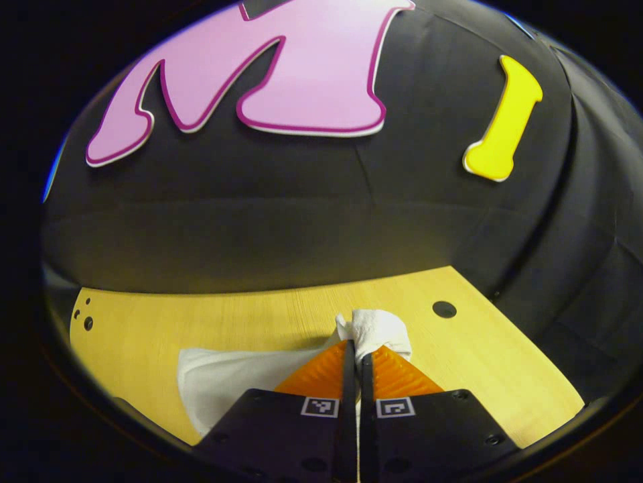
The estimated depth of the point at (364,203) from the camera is 26.6 cm.
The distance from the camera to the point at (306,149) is 20.1 cm.
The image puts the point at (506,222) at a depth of 38.2 cm.
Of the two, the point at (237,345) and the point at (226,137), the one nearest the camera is the point at (226,137).
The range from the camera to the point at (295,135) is 18.7 cm.
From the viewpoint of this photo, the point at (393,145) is 21.4 cm away.
